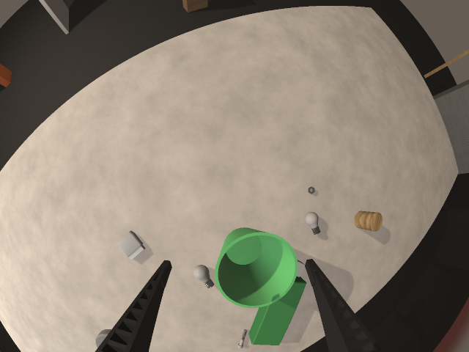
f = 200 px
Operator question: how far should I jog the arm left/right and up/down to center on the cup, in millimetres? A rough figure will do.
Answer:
To center the cup on the tool axis, the gripper moves 25 millimeters to the right and 111 millimeters down.
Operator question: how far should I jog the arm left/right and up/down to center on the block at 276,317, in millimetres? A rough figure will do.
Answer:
To center the block at 276,317 on the tool axis, the gripper moves 60 millimeters to the right and 183 millimeters down.
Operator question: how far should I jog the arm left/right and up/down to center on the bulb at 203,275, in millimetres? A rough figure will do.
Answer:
To center the bulb at 203,275 on the tool axis, the gripper moves 46 millimeters to the left and 115 millimeters down.
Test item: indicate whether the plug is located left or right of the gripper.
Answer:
Relative to the end effector, the plug falls on the left.
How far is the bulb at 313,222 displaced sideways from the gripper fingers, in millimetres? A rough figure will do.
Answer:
Centering the tool tip on the bulb at 313,222 calls for a sideways translation of 111 millimeters to the right.
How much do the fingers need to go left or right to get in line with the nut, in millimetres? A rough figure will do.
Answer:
The sideways correction needed to align the end effector with the nut is 118 millimeters to the right.
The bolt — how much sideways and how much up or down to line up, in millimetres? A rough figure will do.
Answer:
To face the bolt head-on, the hand should translate 10 millimeters to the right and 250 millimeters down.
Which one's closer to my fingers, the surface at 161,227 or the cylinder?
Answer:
Of the surface at 161,227 and the cylinder, the manipulator's fingertips sit nearer to the surface at 161,227.
